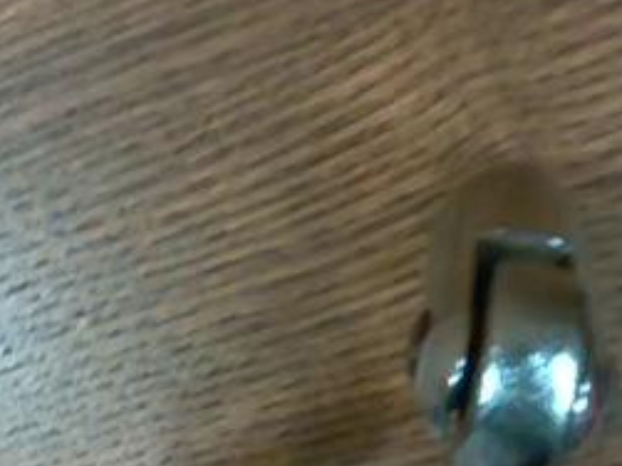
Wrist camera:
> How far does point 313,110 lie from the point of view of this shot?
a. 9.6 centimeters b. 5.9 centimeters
a
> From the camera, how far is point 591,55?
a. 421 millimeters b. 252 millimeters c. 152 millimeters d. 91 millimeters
d
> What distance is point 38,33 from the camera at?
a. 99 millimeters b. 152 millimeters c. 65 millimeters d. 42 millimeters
a
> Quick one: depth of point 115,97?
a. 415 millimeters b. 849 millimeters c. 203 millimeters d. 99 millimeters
d
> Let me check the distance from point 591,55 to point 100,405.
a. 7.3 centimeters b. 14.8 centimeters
a
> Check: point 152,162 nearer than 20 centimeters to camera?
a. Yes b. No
a
